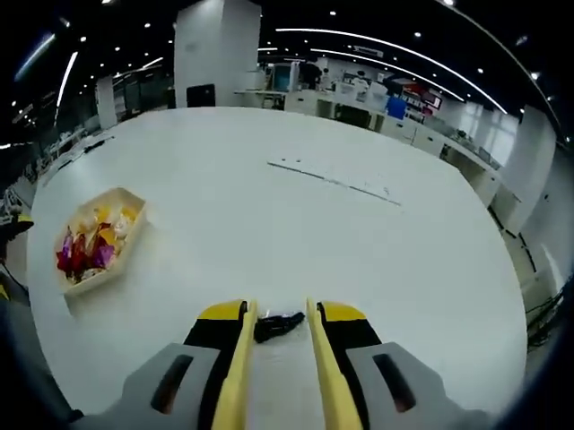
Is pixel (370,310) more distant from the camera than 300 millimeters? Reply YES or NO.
NO
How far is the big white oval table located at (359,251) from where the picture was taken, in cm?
23.0 centimeters
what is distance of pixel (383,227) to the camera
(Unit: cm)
26.9 centimeters
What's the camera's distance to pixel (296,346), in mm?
143 millimeters
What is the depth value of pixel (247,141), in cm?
49.6 centimeters
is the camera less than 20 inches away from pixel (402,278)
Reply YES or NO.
YES
